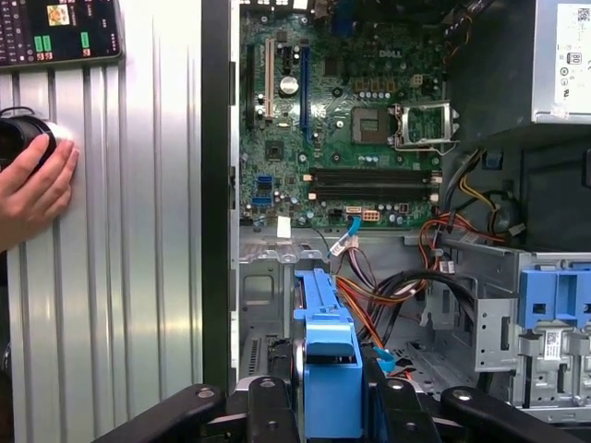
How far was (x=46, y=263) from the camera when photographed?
424 millimetres

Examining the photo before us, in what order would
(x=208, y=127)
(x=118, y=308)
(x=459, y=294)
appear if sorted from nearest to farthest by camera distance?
(x=208, y=127), (x=459, y=294), (x=118, y=308)

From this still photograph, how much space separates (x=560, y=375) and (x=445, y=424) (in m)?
0.278

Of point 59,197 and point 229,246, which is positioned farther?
point 59,197

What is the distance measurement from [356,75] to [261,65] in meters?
0.109

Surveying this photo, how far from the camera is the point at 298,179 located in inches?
16.56

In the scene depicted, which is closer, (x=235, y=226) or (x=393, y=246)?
(x=235, y=226)

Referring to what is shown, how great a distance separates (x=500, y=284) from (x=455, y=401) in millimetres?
253

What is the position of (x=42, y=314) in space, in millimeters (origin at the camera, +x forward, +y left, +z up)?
(426, 299, -104)

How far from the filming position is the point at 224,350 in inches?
10.61

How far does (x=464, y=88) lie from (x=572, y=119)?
0.412ft

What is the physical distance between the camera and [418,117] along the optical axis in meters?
0.425

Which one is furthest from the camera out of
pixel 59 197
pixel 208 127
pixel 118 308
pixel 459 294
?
pixel 118 308

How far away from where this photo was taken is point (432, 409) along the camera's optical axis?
0.350 ft

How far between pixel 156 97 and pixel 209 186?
225mm

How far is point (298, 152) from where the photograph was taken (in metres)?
0.419

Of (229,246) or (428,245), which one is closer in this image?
(229,246)

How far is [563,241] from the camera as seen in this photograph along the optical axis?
37.4 centimetres

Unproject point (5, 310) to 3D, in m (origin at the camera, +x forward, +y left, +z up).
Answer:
(0.482, 0.388, -0.113)

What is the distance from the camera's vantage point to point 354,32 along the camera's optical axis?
1.362ft

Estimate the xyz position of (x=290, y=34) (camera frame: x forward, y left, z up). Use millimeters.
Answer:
(412, 6, 217)

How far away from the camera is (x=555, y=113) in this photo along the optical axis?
0.290 metres

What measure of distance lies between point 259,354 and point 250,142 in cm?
23.3
